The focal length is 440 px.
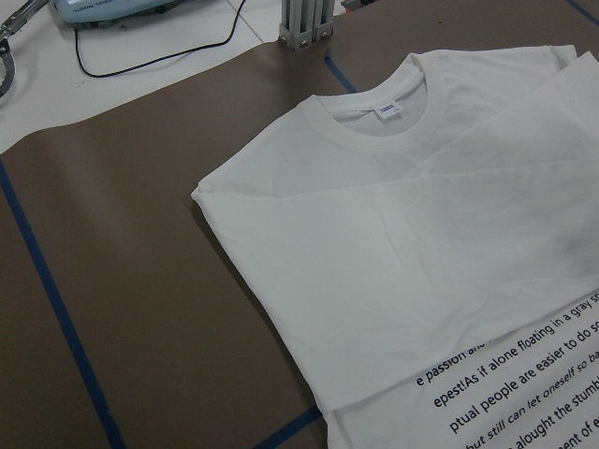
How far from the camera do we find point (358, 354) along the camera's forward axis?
0.396 m

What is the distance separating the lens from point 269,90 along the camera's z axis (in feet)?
1.755

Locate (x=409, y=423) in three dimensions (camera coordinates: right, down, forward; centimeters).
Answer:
(9.4, 16.8, 37.3)

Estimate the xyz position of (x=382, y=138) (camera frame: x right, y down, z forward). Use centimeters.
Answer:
(9.7, -10.4, 51.2)

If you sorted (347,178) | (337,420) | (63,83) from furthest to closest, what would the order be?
(63,83), (347,178), (337,420)

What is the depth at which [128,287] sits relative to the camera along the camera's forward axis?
1.354 feet

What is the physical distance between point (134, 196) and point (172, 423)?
22.7 cm

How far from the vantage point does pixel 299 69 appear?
1.815 feet

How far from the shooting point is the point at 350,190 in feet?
1.566

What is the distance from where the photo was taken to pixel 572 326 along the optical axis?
417 millimetres

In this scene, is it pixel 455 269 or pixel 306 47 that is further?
pixel 306 47

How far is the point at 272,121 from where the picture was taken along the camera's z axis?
51.3 centimetres

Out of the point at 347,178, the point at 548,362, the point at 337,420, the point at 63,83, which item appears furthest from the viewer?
the point at 63,83

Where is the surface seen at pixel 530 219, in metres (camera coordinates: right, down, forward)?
(0.250, -0.008, 0.472)

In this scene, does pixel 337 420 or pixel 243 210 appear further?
pixel 243 210

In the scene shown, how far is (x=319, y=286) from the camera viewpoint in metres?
0.424

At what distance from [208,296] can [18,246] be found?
194 millimetres

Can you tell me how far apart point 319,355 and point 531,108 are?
411 millimetres

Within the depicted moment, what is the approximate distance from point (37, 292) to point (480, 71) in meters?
0.575

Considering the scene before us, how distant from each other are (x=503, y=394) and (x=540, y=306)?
0.098 metres

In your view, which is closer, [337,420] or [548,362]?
[337,420]

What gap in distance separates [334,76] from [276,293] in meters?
0.295

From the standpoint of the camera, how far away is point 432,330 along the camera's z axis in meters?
0.410
